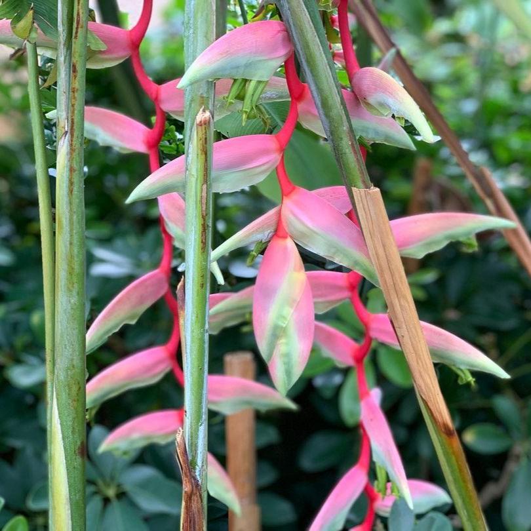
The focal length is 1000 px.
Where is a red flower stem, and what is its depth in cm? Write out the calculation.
Location: (295, 98)
Endpoints: (284, 149), (293, 54)
Apparent size = sqrt((293 - 284)^2 + (149 - 54)^2) = 95 px
Actual size ≈ 8.6 cm
Depth = focal length * actual size / apparent size = 1000 * 8.6 / 95 = 90.5 cm
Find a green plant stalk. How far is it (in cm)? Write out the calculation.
Location: (45, 225)
Endpoints: (35, 45), (48, 481)
Apparent size = sqrt((48 - 35)^2 + (481 - 45)^2) = 436 px
Actual size ≈ 40.2 cm
Depth = focal length * actual size / apparent size = 1000 * 40.2 / 436 = 92.2 cm
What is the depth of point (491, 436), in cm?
175.7
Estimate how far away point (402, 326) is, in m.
0.87
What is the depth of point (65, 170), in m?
0.85
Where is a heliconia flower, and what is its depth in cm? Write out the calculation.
Location: (282, 313)
Endpoints: (280, 236), (285, 393)
Apparent size = sqrt((285 - 280)^2 + (393 - 236)^2) = 157 px
Actual size ≈ 13.8 cm
Depth = focal length * actual size / apparent size = 1000 * 13.8 / 157 = 87.9 cm
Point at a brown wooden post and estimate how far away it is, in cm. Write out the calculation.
Location: (242, 448)
Endpoints: (238, 353), (246, 530)
Apparent size = sqrt((246 - 238)^2 + (530 - 353)^2) = 177 px
Actual size ≈ 25.0 cm
Depth = focal length * actual size / apparent size = 1000 * 25.0 / 177 = 141.2 cm
